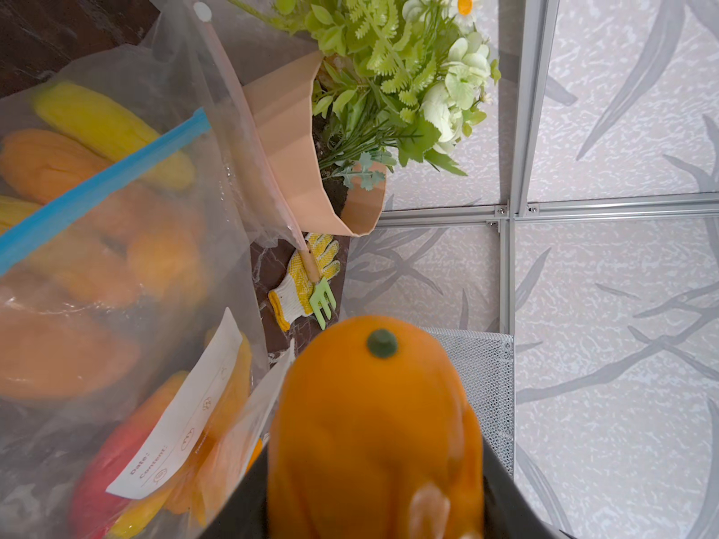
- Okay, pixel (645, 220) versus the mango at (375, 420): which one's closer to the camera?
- The mango at (375, 420) is closer.
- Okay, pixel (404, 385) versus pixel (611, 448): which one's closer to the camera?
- Pixel (404, 385) is closer.
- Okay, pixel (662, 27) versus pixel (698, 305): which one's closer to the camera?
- Pixel (662, 27) is closer.
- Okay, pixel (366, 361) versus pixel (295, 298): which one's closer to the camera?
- Pixel (366, 361) is closer.
